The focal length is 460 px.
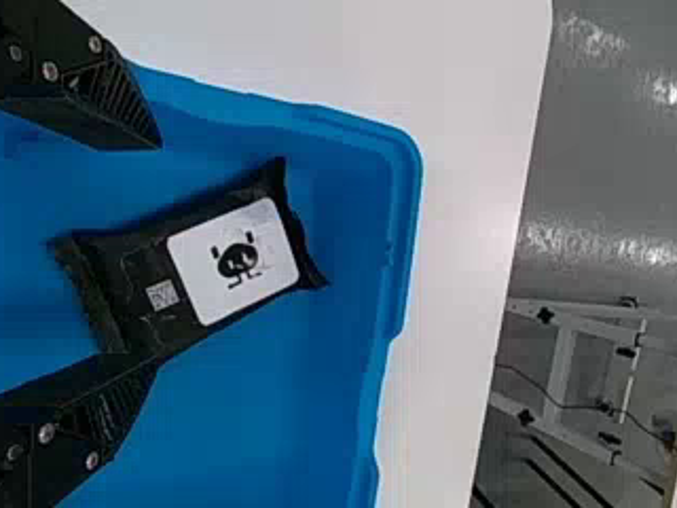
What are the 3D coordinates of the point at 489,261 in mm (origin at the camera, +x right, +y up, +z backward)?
(136, -7, -420)

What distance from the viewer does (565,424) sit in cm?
187.9

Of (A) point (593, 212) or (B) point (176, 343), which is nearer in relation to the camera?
(B) point (176, 343)

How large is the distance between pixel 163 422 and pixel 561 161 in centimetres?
174.2

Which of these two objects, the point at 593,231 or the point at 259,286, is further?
the point at 593,231

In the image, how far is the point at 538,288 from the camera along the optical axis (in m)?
1.73

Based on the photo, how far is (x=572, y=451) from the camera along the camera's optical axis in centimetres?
194.7

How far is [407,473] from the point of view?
0.41 m

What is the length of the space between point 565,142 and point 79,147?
1.78 metres

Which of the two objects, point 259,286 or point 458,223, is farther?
point 458,223

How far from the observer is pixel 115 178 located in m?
0.25

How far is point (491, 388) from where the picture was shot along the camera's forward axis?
164.3cm

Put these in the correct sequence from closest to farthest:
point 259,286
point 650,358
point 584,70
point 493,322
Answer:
point 259,286 → point 493,322 → point 584,70 → point 650,358

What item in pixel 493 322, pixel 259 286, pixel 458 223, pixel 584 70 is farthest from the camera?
pixel 584 70

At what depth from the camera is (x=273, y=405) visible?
324 millimetres

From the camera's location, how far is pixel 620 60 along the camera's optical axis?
1782 millimetres

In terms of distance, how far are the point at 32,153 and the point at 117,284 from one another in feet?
0.26

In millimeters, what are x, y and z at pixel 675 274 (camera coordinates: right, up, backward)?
(1596, -95, -2227)

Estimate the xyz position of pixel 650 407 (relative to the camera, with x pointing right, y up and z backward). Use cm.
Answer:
(151.2, -74.7, -227.9)

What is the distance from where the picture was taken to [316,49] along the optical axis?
30.3cm

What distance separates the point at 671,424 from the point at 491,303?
1.16 metres

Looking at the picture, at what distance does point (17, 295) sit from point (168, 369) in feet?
0.31

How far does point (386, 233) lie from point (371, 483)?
15.5cm
